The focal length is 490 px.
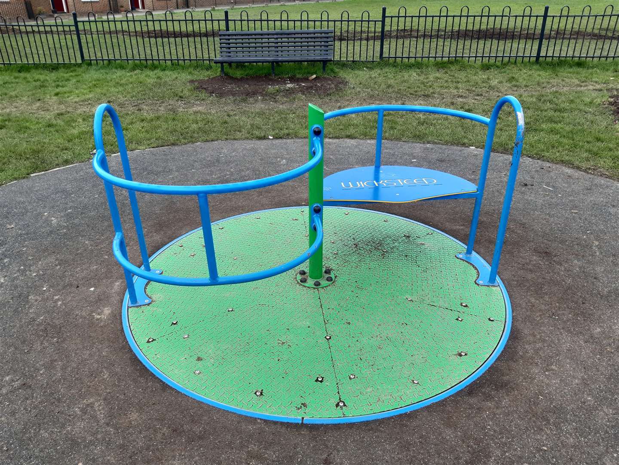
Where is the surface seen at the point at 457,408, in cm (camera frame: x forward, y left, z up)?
(224, -68, -81)

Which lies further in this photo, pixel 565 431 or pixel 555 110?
pixel 555 110

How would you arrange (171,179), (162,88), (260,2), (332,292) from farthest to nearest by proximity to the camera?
(260,2), (162,88), (171,179), (332,292)

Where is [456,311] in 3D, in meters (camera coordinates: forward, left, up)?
(2.89, -0.88, -0.47)

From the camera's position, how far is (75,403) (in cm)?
229

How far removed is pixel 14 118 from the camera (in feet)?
21.4

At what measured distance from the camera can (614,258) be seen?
3418 millimetres

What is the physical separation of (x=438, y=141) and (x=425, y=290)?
307 centimetres

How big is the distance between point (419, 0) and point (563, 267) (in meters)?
24.6

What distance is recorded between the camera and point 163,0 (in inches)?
1017

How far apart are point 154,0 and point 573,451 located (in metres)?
28.5

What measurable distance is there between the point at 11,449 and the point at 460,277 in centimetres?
261

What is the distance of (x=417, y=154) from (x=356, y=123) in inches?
49.7

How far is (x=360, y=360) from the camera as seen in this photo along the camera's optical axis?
2.53 metres

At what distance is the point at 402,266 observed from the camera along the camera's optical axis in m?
3.33

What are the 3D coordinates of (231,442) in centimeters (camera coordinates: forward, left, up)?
(208, 33, -90)

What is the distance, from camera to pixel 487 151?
313 cm

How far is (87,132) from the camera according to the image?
19.6ft

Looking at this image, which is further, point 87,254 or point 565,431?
point 87,254

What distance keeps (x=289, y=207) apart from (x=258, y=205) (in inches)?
11.6

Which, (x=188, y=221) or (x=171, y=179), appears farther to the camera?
(x=171, y=179)

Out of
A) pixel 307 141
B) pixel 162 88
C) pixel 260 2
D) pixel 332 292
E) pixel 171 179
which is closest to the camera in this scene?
pixel 332 292

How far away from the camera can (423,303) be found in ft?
9.71
